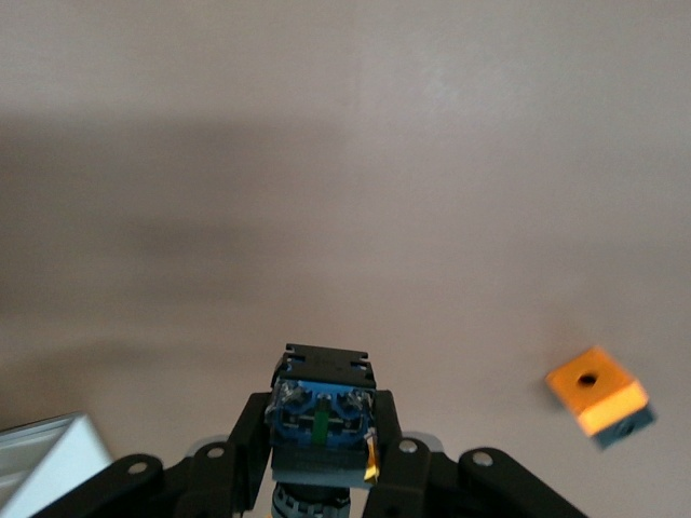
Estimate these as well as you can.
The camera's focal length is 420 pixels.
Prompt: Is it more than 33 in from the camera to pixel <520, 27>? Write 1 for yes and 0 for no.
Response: 0

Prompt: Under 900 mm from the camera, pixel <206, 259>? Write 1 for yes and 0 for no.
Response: 1

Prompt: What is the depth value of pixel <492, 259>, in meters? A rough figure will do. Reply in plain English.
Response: Looking through the camera, pixel <492, 259> is about 0.47 m away.

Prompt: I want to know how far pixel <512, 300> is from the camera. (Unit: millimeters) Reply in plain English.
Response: Pixel <512, 300> has a depth from the camera of 488 mm.

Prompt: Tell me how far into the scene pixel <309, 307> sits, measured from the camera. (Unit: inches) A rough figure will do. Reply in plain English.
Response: The camera sees pixel <309, 307> at a depth of 19 in.

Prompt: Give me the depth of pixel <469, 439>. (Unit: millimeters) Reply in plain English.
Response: In this image, the depth of pixel <469, 439> is roughly 559 mm.

